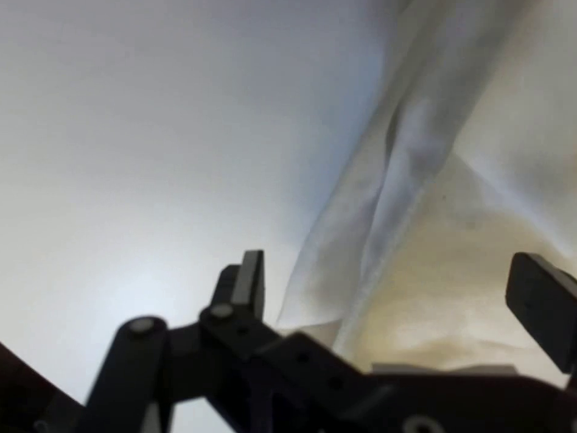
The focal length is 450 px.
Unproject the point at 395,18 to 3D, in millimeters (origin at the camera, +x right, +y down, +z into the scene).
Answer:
(43, -78, 176)

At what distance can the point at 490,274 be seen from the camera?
0.223 m

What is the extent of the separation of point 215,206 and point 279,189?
3.3cm

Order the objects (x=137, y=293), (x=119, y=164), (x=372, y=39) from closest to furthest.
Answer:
(x=372, y=39) → (x=119, y=164) → (x=137, y=293)

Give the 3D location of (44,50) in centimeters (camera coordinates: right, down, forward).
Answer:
(-10.2, -7.0, 19.1)

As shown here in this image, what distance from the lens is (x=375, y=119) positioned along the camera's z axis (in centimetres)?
19.5

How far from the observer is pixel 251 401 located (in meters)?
0.101

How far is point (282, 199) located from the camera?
219mm

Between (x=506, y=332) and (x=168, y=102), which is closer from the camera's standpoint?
(x=168, y=102)

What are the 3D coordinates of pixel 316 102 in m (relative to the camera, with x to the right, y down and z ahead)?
(0.012, -0.050, 0.194)

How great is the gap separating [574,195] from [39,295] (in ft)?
0.930

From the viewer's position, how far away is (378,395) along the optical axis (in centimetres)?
7.9

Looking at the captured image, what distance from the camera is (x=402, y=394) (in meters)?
0.079

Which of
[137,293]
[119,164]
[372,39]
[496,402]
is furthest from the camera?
[137,293]

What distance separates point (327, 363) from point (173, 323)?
0.191 m

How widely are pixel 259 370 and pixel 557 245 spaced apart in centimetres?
18.1

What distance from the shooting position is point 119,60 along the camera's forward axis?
0.628ft

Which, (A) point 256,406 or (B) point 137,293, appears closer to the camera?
(A) point 256,406

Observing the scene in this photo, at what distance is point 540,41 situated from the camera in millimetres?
175

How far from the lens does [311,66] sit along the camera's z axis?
0.614ft

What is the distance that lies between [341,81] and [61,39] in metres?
0.117

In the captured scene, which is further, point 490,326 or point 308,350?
point 490,326

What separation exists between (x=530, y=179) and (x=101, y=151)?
0.652 feet
